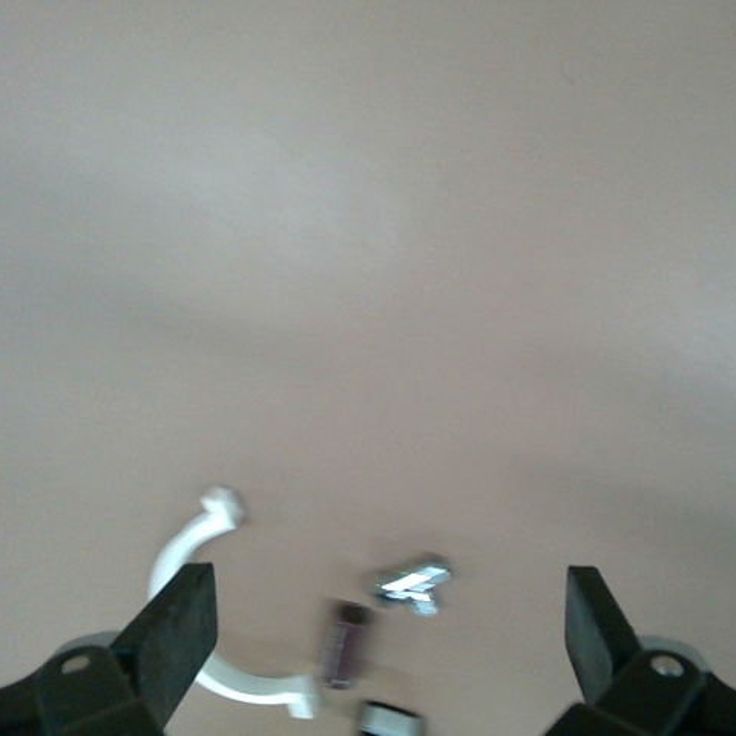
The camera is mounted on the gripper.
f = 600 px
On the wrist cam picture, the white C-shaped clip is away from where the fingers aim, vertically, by 22.1cm down.
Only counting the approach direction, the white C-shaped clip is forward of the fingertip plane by 30.8cm.
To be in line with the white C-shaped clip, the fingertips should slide 15.7cm to the left.
